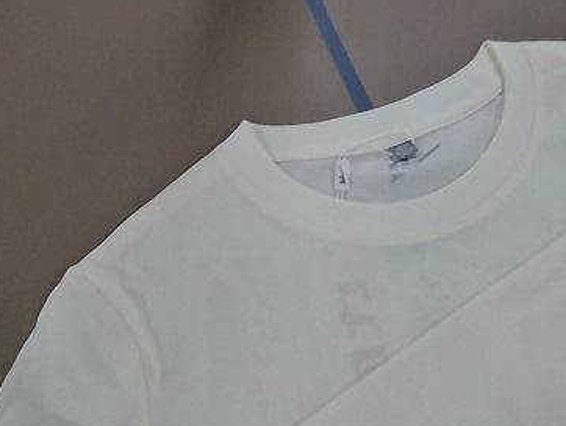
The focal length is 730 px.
How far off is pixel (x=272, y=418) from whoever took this picture? (Unit: inches) -> approx. 14.4 in
i need the depth for pixel (x=438, y=406)
(Unit: inches) -> approx. 14.6 in
Let me check the distance from pixel (x=213, y=303) to pixel (x=272, y=418). (Unit: inches) -> approx. 2.7 in
